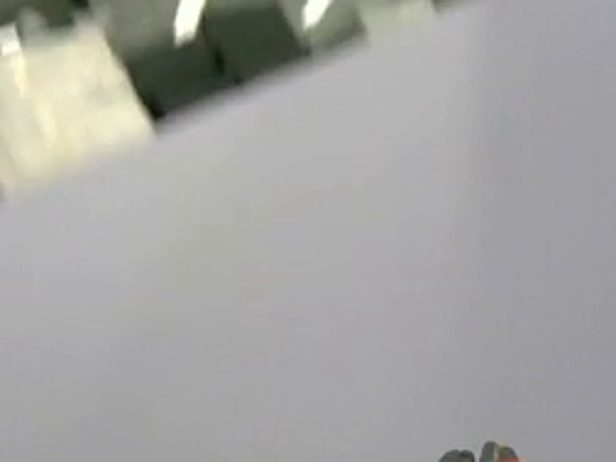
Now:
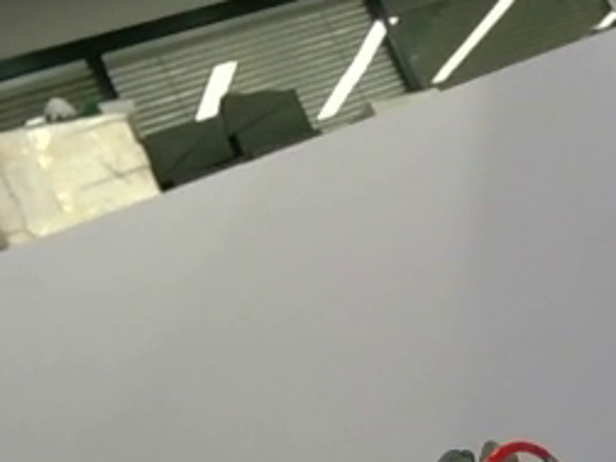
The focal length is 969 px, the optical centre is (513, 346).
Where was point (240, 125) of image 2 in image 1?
[223, 41]
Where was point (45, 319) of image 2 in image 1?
[36, 275]
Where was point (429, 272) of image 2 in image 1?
[432, 206]
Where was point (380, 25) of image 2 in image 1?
out of view
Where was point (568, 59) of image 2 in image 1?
out of view
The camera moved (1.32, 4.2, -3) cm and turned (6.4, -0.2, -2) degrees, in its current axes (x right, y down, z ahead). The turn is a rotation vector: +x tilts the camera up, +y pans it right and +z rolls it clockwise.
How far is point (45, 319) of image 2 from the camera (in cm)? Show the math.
In image 1: (36, 275)
Lens distortion: small
With the camera's turn undone = (36, 275) rotated by (-6.4, 0.2, 2) degrees = (42, 367)
Parallax in y = 367 − 319 = 48 px
Pixels from centre = 367 − 346 = 21 px
Depth = (focal length × move down − pixels from centre × move ahead) ÷ parallax = (969 × 4.2 − 21 × (-3)) ÷ 48 = (4069.8 − (-63)) ÷ 48 = 4132.8 ÷ 48 = 86.1 cm
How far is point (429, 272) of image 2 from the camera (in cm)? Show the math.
In image 1: (432, 206)
Lens distortion: small
With the camera's turn undone = (432, 206) rotated by (-6.4, 0.2, 2) degrees = (439, 313)
Parallax in y = 313 − 272 = 41 px
Pixels from centre = 313 − 346 = -33 px
Depth = (focal length × move down − pixels from centre × move ahead) ÷ parallax = (969 × 4.2 − (-33) × (-3)) ÷ 41 = (4069.8 − 99) ÷ 41 = 3970.8 ÷ 41 = 96.8 cm
